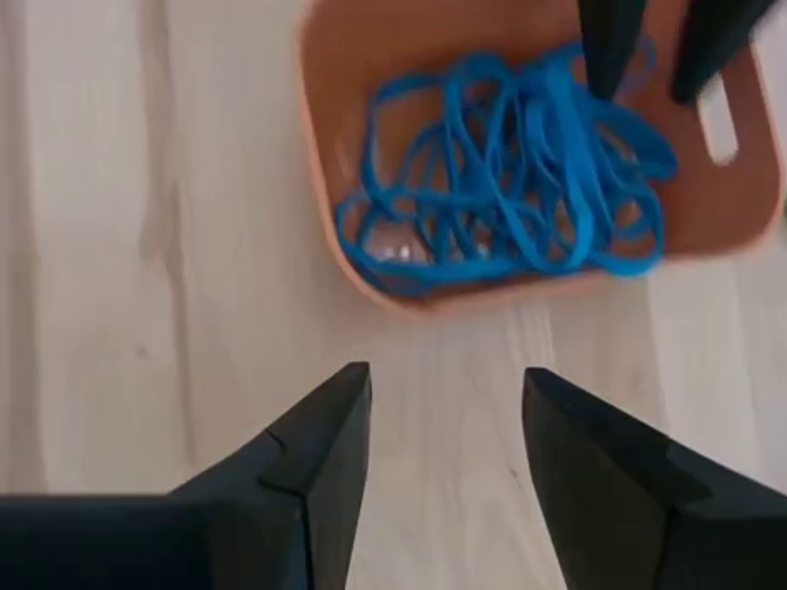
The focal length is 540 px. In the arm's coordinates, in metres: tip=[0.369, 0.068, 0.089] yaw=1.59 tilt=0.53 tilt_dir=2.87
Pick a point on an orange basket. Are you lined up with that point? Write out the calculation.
Orange basket: pixel (382, 34)
Going straight down, the gripper lands at: (387, 378)
Gap right in the image ≈ -0.008 m
Gap up in the image ≈ 0.115 m
Image right, in the arm's axes = (cos(yaw), sin(yaw)) = (cos(1.59), sin(1.59)) = (-0.019, 1.000)
Image up, in the arm's axes = (-sin(yaw), cos(yaw)) = (-1.000, -0.019)
Move = gap right × image right + gap up × image up = -0.008 × (-0.019, 1.000) + 0.115 × (-1.000, -0.019) = (-0.115, -0.010) m
Target = tip + move = (0.369, 0.068) + (-0.115, -0.010) = (0.254, 0.058) m
Length of the move = √((-0.115)² + (-0.010)²) = 0.115 m
Lined up (within 0.02 m)? 0.115 ≥ 0.02, so no
